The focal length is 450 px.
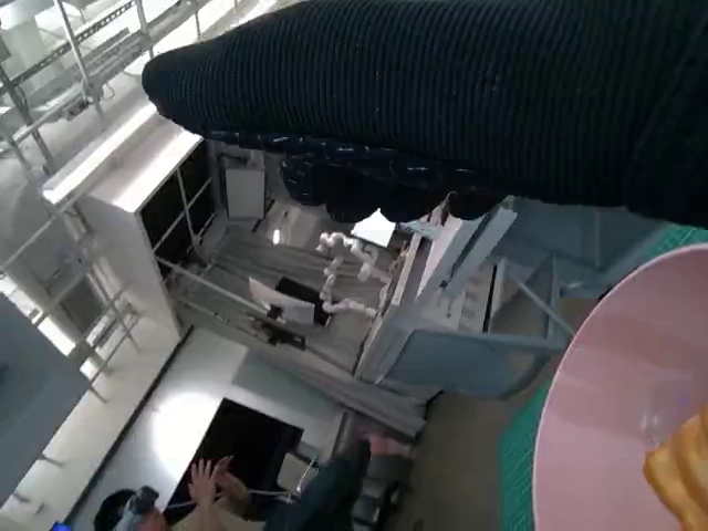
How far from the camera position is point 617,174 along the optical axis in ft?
0.226

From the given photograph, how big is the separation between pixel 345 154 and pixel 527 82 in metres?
0.033

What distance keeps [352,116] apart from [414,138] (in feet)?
0.039

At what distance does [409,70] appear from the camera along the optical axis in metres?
0.074

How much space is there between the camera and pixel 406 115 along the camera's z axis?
0.076 meters

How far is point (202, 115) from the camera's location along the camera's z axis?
0.296 ft

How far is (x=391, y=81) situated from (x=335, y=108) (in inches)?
0.43

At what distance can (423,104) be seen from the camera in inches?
2.94

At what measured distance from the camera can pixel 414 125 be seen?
7.6cm

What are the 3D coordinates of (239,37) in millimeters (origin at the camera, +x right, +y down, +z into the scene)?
(-22, -44, 85)

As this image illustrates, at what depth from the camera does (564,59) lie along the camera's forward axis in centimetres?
6.6

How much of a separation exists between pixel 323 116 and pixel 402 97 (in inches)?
0.58

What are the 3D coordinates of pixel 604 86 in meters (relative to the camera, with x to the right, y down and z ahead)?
(0.036, -0.026, 0.064)

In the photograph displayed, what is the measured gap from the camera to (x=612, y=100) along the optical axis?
0.064m
